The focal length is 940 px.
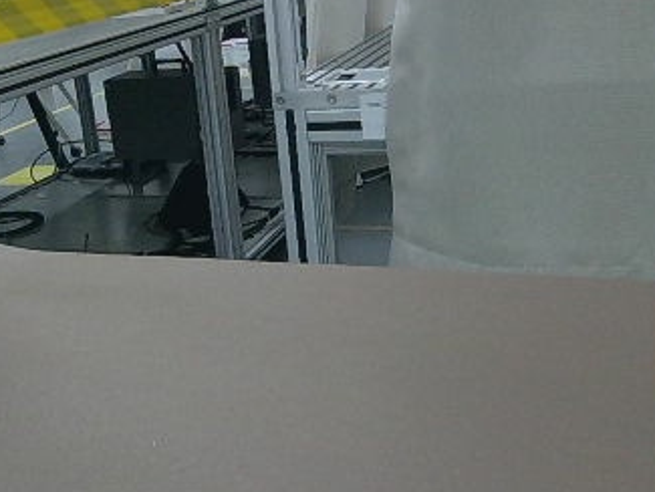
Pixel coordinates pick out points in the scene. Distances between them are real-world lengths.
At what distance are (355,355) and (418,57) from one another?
640 mm

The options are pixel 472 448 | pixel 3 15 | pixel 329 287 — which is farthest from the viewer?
pixel 3 15

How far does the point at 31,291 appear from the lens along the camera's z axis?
18.21 inches

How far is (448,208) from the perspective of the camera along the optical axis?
992 mm

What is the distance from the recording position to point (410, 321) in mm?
396

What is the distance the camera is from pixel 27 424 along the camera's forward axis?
1.104 feet

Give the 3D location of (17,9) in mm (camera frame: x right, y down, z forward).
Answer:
(-534, -409, 1560)

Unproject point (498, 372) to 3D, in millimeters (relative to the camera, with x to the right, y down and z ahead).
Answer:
(62, 46, 350)

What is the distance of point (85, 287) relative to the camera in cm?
46.3

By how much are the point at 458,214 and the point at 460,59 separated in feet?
0.529

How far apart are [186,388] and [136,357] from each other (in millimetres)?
38

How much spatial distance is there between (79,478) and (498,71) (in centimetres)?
71.3

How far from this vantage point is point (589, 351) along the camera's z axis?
36.0 cm

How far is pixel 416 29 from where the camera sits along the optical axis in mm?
952

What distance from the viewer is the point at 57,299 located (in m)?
0.451

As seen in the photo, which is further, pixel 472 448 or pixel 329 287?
pixel 329 287

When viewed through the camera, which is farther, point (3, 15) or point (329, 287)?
point (3, 15)

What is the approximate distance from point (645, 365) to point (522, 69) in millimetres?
611

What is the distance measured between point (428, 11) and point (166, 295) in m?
0.583

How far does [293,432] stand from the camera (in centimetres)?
32.0

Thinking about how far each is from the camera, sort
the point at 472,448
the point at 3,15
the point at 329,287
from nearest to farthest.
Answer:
1. the point at 472,448
2. the point at 329,287
3. the point at 3,15

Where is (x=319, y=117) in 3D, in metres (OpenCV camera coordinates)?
(-0.009, -0.142, 1.034)
